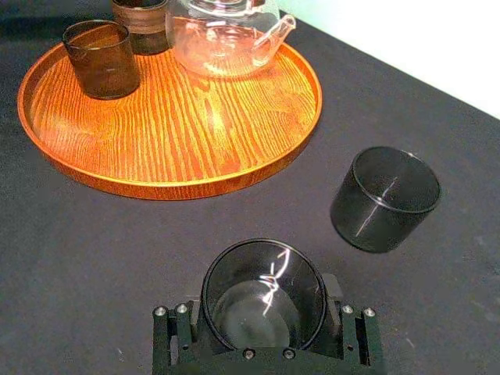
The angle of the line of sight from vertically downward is 40°.
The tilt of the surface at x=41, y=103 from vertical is 88°.
